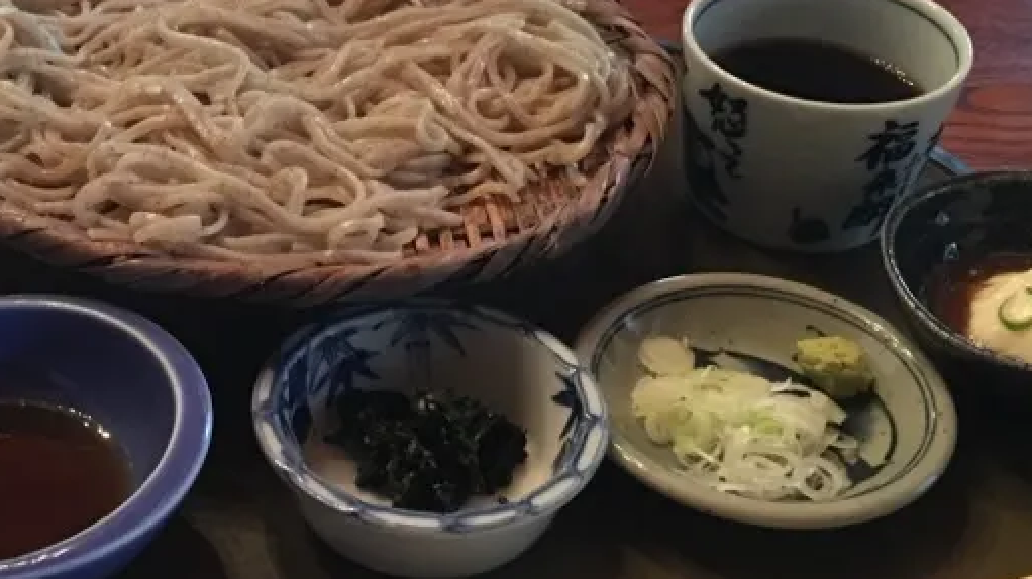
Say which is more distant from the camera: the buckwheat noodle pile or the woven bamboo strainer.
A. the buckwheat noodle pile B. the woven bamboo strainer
A

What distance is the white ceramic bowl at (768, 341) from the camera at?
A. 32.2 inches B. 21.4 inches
B

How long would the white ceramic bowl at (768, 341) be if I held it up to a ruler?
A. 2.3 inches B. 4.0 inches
B

